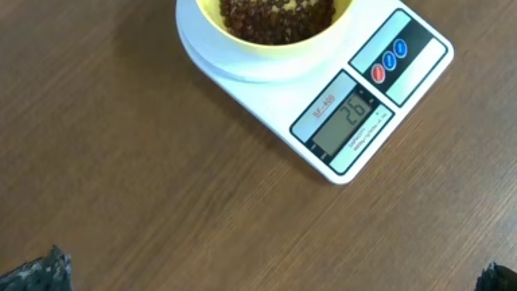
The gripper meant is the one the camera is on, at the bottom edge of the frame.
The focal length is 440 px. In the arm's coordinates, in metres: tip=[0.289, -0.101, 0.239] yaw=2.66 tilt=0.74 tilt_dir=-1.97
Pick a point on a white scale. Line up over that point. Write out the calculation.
White scale: at (334, 97)
Spot straight below the gripper: (301, 266)
Gap right in the picture ≈ 0.028 m
Gap up in the picture ≈ 0.128 m
Picture right, in the arm's axes = (cos(yaw), sin(yaw)) = (cos(2.66), sin(2.66)) = (-0.886, 0.463)
Picture up, in the arm's axes = (-sin(yaw), cos(yaw)) = (-0.463, -0.886)
Move = gap right × picture right + gap up × picture up = 0.028 × (-0.886, 0.463) + 0.128 × (-0.463, -0.886) = (-0.084, -0.100) m
Goal = tip + move = (0.289, -0.101) + (-0.084, -0.100) = (0.205, -0.201) m
Distance to move = √((-0.084)² + (-0.100)²) = 0.131 m
Lined up before the move (within 0.02 m)? 0.131 ≥ 0.02, so no
